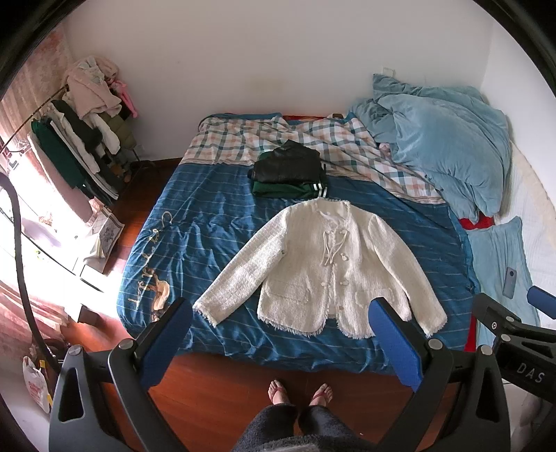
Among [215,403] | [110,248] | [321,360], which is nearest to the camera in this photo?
[321,360]

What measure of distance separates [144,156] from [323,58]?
199.4 cm

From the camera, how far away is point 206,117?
1.503 metres

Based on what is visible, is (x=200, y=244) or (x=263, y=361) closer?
(x=263, y=361)

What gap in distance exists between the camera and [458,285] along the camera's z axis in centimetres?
65.3

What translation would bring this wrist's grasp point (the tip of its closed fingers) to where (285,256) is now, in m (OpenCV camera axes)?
(0.025, 0.059, 0.672)

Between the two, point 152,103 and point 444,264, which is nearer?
point 444,264

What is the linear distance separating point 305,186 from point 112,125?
1.628 meters

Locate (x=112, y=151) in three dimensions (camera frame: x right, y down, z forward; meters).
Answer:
(-1.302, -0.625, 1.193)

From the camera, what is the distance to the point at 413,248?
79.0 centimetres

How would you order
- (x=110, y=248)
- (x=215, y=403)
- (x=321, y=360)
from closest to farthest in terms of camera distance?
(x=321, y=360), (x=215, y=403), (x=110, y=248)

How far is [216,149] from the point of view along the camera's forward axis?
1.203 meters

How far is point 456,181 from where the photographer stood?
809 mm

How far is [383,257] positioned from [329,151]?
67.1 centimetres

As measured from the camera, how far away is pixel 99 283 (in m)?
1.196

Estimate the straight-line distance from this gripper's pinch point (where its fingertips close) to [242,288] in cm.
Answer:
62.9

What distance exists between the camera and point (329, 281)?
29.06 inches

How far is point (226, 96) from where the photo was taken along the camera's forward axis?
53.58 inches

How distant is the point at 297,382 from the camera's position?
2.974ft

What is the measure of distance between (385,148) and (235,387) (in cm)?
155.6

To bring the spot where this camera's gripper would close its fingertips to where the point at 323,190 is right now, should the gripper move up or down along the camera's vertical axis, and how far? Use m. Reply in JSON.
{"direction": "up", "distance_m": 0.220}

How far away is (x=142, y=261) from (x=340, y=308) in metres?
0.829

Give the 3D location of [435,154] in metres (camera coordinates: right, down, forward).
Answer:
(0.760, -0.376, 0.786)

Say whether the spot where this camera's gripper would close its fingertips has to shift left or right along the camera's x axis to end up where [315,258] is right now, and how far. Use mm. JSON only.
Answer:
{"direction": "right", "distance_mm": 136}

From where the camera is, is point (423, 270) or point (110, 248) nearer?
point (423, 270)

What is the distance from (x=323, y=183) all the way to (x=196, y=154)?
0.786 meters

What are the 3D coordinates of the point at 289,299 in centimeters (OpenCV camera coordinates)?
(3.5, 22.9, 69.6)
